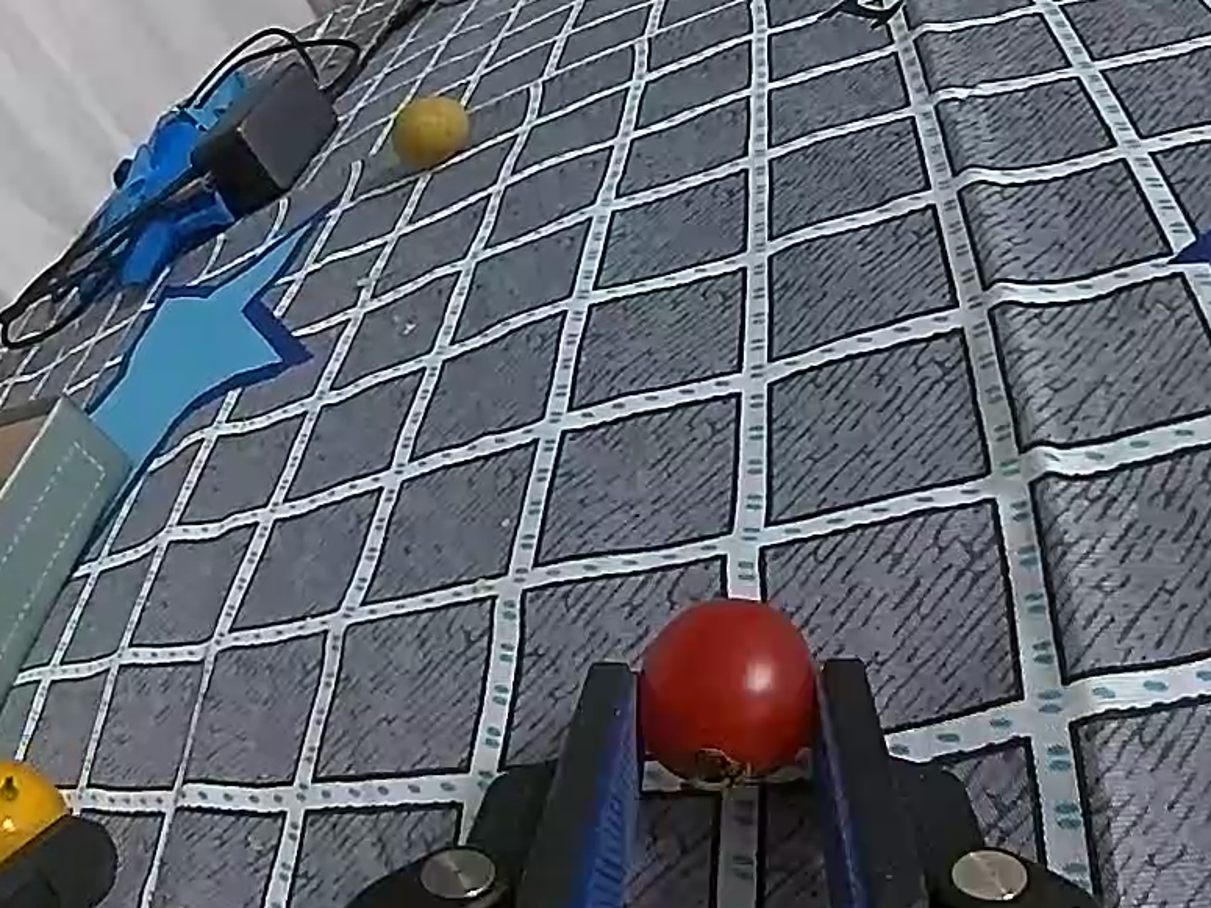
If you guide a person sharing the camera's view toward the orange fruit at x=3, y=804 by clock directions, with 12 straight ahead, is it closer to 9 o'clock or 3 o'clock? 9 o'clock
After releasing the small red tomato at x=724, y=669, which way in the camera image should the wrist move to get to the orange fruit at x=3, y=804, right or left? left
